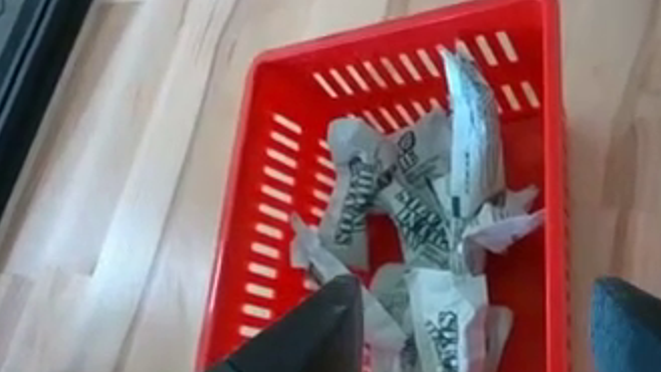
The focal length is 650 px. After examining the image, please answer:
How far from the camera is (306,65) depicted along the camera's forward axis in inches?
9.19

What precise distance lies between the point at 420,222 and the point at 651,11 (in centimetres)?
11.3

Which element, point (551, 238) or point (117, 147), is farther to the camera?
point (117, 147)

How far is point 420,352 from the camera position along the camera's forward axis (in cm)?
19.7

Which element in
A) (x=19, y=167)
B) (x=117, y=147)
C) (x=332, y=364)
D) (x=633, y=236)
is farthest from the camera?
(x=19, y=167)

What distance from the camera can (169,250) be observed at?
1.031ft

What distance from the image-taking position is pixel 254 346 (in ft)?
0.263

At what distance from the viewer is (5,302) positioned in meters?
0.368

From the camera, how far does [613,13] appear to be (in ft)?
0.751

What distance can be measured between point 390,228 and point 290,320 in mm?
155

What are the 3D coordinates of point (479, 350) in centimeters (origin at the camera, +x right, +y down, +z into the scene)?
(4.3, 4.7, 18.2)

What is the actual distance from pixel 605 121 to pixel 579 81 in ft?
0.065

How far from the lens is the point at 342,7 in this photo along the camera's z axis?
30.8 centimetres

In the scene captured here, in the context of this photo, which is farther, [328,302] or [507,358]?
[507,358]

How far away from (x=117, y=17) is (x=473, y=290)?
0.312 m

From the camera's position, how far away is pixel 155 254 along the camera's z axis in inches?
12.54

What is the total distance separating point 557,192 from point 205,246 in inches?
7.15

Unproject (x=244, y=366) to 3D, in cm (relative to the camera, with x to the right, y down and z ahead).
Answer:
(-0.9, 2.0, 7.4)

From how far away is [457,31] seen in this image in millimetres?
202

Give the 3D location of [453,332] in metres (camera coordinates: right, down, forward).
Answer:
(0.036, 0.043, 0.187)

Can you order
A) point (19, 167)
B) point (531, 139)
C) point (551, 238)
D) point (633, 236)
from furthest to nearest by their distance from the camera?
point (19, 167), point (531, 139), point (633, 236), point (551, 238)

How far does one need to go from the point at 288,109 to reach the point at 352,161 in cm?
3.2

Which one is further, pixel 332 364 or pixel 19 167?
pixel 19 167
